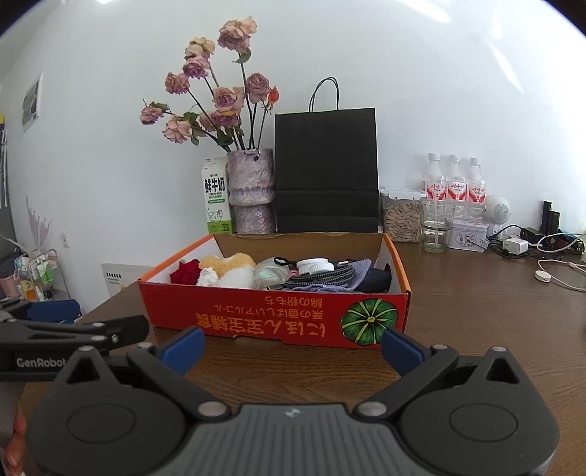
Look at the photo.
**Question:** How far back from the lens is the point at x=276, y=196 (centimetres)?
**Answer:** about 67.1 cm

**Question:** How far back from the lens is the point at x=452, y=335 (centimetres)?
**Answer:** about 28.4 cm

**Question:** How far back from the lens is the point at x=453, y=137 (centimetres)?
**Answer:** about 58.7 cm

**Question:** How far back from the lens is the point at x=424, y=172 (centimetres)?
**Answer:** about 64.3 cm

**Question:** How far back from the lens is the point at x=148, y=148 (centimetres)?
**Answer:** about 83.2 cm

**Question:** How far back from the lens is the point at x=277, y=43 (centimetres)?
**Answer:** about 60.2 cm

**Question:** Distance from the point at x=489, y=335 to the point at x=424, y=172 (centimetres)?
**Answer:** about 51.4 cm

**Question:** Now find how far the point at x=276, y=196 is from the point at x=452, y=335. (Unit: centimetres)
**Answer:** about 52.2 cm

